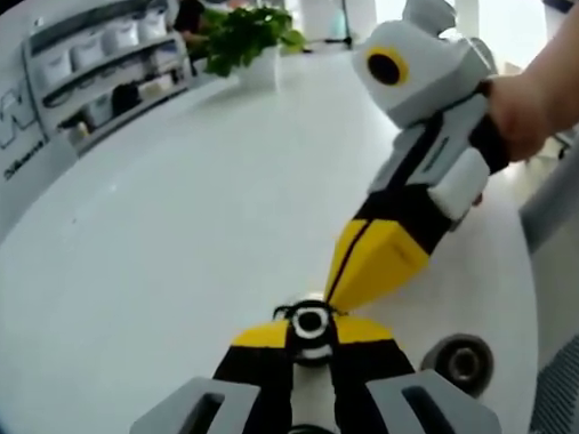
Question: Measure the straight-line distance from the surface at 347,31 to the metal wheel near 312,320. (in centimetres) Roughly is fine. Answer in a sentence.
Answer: In the real scene, the surface at 347,31 and the metal wheel near 312,320 are separated by 213 cm, point to point.

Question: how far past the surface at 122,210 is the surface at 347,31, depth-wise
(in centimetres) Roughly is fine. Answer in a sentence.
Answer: From the camera, the surface at 347,31 is more distant than the surface at 122,210 by 122 cm.

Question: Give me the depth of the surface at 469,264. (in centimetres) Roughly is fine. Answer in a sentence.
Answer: The surface at 469,264 sits 14 cm from the camera.

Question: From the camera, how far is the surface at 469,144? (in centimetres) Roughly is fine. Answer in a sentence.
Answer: Looking through the camera, the surface at 469,144 is about 9 cm away.

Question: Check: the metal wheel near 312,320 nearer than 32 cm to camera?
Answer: Yes

